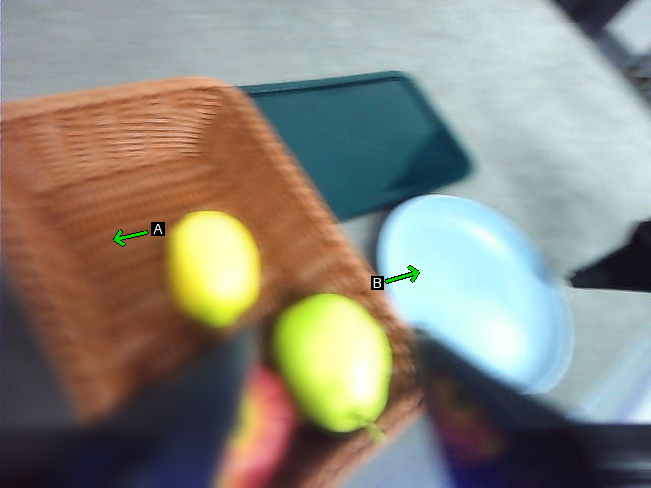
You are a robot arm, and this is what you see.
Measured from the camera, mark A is 0.327 m away.
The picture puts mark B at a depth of 0.435 m.
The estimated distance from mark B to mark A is 0.259 m.
